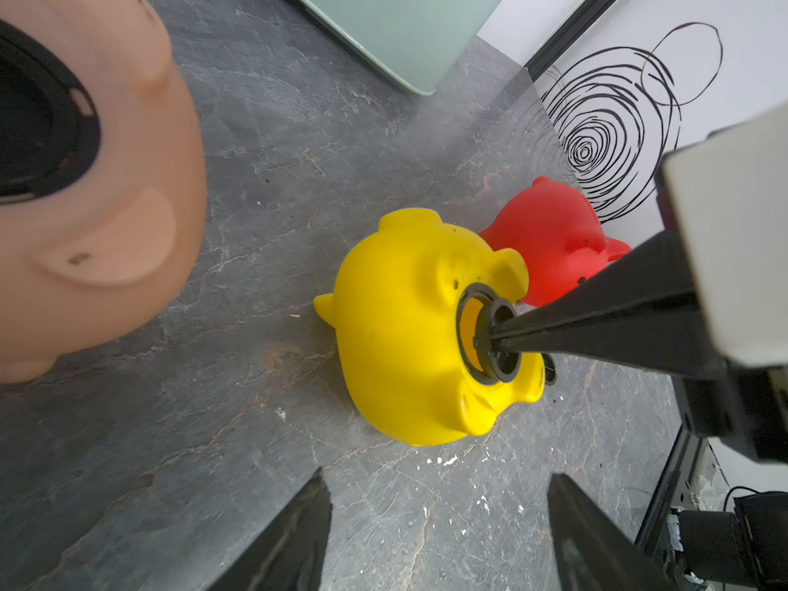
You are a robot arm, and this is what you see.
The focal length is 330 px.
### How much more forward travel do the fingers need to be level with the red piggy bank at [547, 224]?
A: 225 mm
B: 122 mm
A

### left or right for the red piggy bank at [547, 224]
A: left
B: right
B

